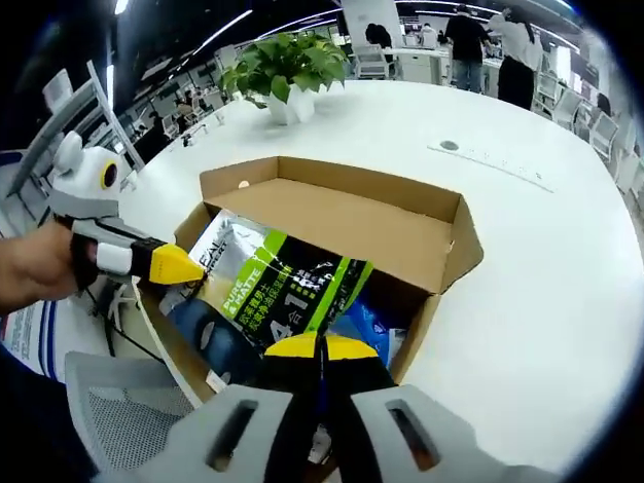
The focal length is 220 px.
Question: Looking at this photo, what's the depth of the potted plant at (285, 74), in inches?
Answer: Somewhere near 17.1 inches.

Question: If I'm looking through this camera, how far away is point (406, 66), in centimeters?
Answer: It's 201.4 centimeters away.

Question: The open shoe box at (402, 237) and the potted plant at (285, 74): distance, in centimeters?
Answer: ~52.0 centimeters

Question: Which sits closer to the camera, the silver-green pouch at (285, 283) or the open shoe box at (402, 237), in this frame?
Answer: The silver-green pouch.

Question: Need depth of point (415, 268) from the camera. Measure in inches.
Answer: That's 5.9 inches.

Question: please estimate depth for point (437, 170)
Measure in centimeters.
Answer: 32.1 centimeters, roughly.

